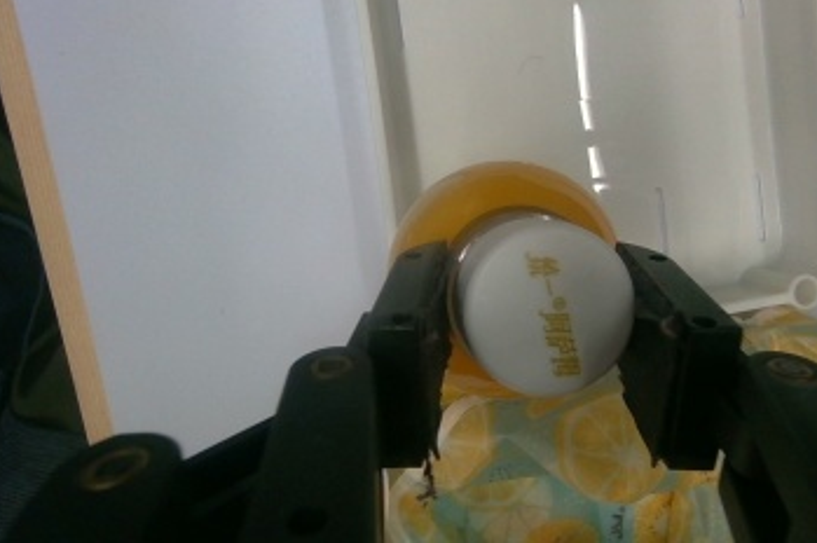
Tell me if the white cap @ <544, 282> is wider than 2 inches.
no
